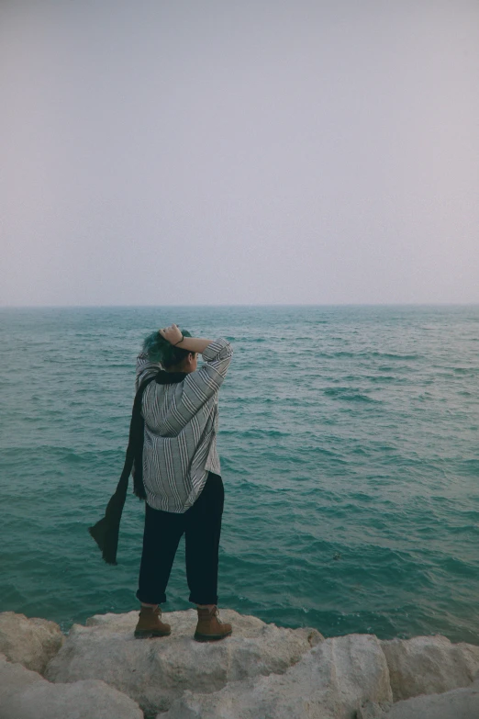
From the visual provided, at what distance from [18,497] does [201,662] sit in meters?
6.70

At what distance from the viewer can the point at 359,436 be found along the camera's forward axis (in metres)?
12.7

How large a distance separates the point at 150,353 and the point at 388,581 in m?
4.83

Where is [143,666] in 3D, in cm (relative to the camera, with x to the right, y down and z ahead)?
(-58, 184, 281)

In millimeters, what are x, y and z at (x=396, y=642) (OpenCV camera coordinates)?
(1136, 2041, 3373)

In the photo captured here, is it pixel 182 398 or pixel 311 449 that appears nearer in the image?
pixel 182 398

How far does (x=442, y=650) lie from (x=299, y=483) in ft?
19.3

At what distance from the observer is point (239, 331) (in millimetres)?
59750

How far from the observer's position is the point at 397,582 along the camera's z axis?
5.84m

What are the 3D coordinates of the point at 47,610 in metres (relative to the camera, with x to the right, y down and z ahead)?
(-2.13, 2.78, 5.18)

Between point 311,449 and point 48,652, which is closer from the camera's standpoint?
point 48,652

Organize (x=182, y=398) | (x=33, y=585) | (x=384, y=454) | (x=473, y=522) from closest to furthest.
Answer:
(x=182, y=398)
(x=33, y=585)
(x=473, y=522)
(x=384, y=454)

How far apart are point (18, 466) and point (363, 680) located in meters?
9.31

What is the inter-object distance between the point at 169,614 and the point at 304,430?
398 inches

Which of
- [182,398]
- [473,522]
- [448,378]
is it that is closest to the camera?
[182,398]

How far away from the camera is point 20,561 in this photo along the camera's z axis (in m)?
6.16

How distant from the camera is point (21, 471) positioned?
9758 mm

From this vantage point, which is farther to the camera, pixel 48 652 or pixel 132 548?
pixel 132 548

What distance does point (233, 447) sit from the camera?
11742 millimetres

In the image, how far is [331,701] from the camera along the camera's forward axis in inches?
93.9

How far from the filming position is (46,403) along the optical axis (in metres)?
17.2

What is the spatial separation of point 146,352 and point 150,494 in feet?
2.79

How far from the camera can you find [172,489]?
2676 millimetres
